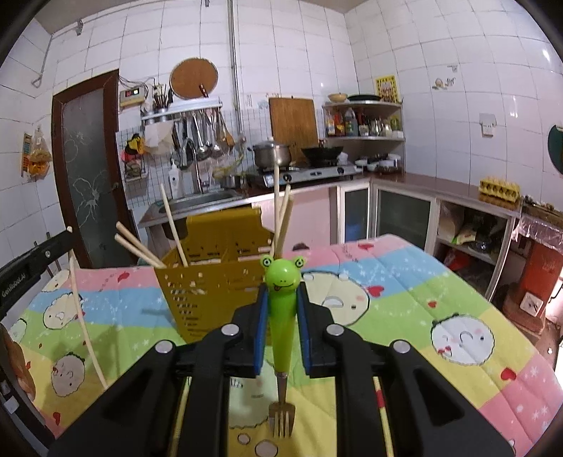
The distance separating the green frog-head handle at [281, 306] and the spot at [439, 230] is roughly 55.0in.
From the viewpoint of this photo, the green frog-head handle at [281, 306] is 4.3in away.
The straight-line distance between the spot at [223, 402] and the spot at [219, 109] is 66.3in.
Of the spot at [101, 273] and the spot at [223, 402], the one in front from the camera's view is the spot at [223, 402].
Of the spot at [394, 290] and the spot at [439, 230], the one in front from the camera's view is the spot at [394, 290].
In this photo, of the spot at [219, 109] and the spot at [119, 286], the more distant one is the spot at [219, 109].
